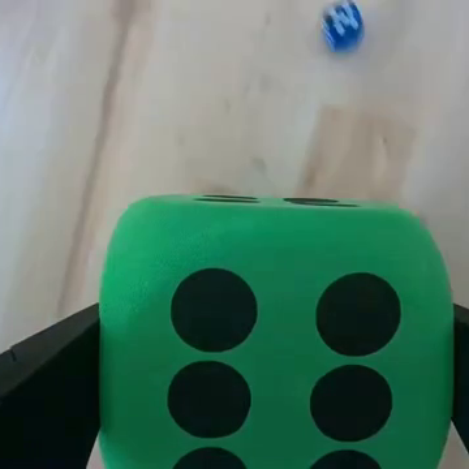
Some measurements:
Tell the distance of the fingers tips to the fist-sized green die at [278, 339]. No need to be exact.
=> Around 3cm.
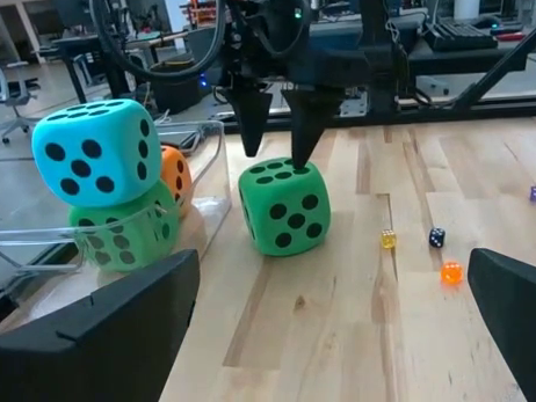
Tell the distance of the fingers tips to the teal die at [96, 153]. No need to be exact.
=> Around 28cm.
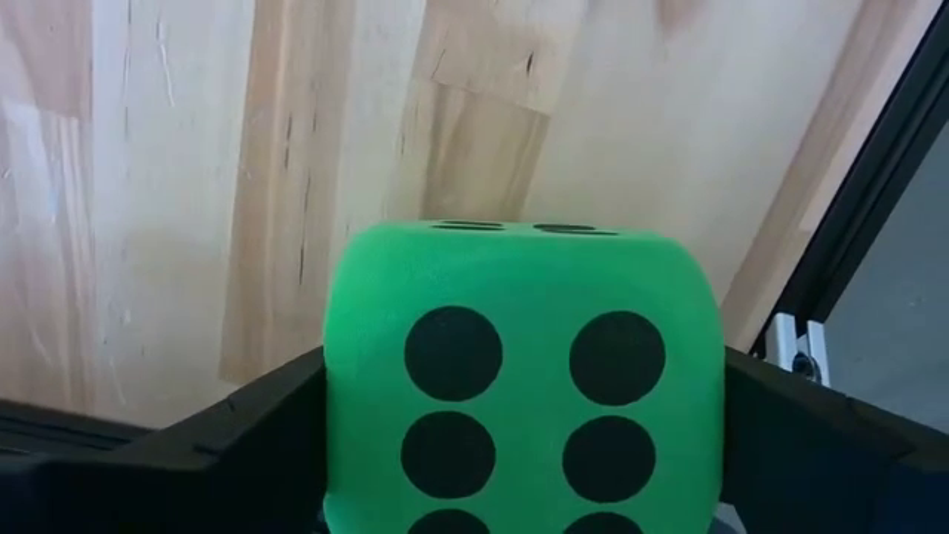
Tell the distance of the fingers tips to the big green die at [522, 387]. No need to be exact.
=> Around 3cm.
